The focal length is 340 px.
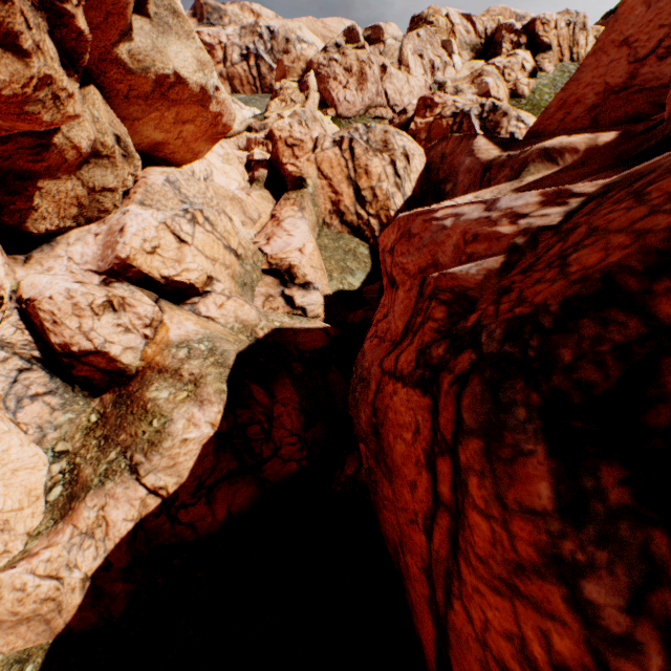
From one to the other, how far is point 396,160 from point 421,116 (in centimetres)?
1046

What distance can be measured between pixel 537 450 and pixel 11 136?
630 inches

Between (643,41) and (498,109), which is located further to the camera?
(498,109)

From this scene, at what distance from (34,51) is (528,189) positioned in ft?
56.5

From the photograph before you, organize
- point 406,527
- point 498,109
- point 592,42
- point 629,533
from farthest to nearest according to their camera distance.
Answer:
point 592,42 > point 498,109 > point 406,527 > point 629,533

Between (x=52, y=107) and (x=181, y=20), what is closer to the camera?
(x=52, y=107)

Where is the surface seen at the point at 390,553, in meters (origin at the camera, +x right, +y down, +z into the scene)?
(1.64, 6.47, 9.98)

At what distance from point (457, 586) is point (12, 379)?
14.4m

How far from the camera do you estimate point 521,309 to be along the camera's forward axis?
5102 millimetres

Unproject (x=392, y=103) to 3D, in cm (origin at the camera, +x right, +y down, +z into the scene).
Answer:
(619, -2516, 3634)

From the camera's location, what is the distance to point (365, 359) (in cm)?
1125

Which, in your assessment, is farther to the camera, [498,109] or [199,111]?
[498,109]

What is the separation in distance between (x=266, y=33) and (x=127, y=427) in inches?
3905

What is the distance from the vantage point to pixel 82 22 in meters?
9.04

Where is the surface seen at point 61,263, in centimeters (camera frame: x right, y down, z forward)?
(-1039, -272, 1271)

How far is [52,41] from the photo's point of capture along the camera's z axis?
885 cm

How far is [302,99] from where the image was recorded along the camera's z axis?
35.2 metres

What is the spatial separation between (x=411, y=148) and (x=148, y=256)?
2202cm

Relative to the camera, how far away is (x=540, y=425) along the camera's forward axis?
4.18m

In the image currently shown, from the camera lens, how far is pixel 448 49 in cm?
4397

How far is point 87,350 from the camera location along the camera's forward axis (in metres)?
11.7

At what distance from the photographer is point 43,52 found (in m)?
8.57

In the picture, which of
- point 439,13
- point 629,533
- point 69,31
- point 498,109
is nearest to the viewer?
point 629,533
